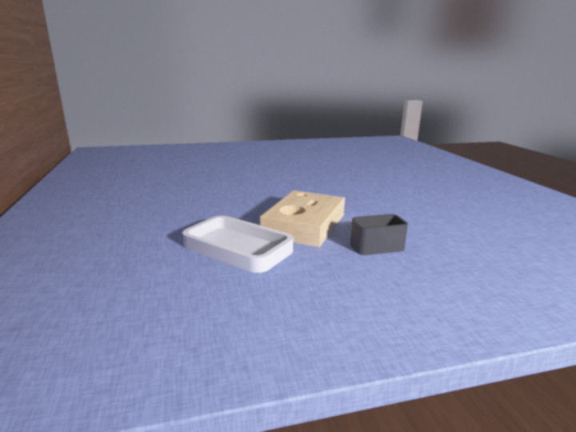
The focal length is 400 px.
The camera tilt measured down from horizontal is 22°.
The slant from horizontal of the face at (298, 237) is 90°.
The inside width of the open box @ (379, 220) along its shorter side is 37 millimetres.
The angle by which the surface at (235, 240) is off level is 0°.
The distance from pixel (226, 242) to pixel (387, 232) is 232 millimetres.
